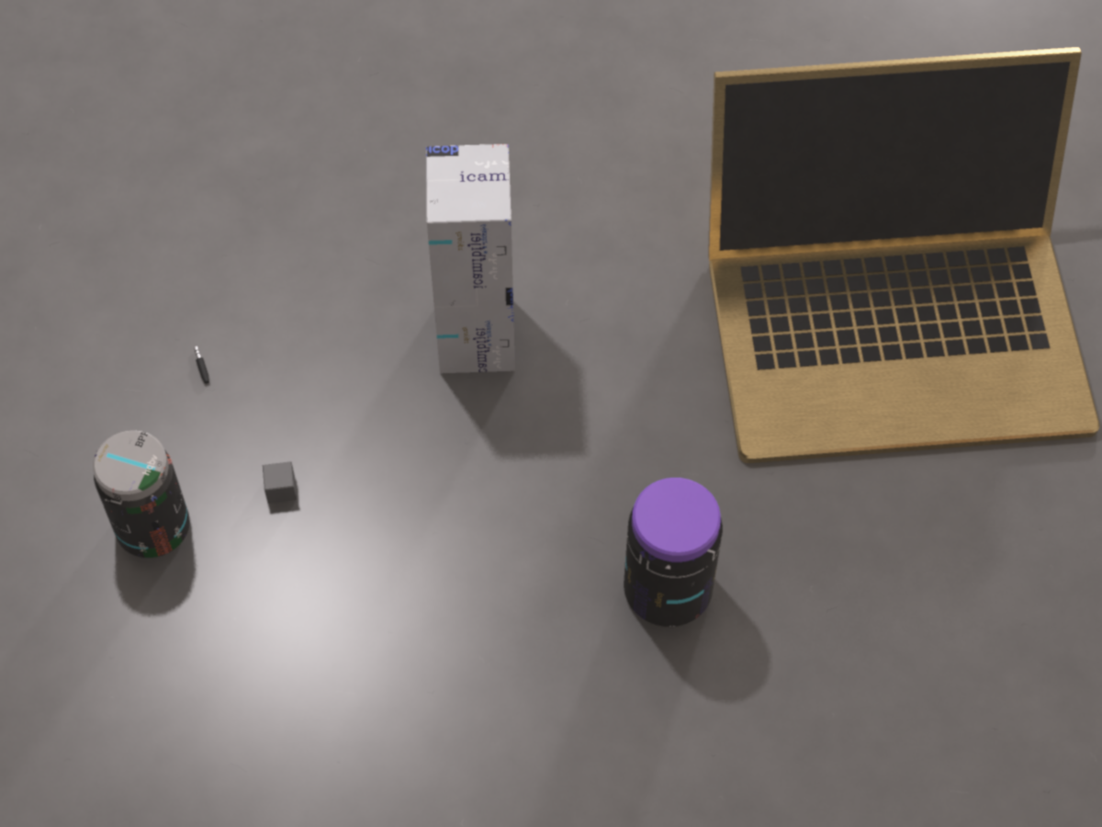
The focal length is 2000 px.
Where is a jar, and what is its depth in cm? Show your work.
Location: (672, 551)
Edges: (626, 547), (717, 556)
Size in pixels = √((717 − 626)² + (556 − 547)²) = 91 px
Actual size ≈ 7.1 cm
Depth = focal length × actual size ÷ size in pixels = 2000 × 7.1 ÷ 91 = 156.0 cm
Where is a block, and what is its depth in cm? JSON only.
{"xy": [279, 482], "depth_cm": 169.5}
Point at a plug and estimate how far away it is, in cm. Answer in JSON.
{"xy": [201, 367], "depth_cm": 177.5}
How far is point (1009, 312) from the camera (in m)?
1.799
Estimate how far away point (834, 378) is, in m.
1.764
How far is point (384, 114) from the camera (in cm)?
193.0
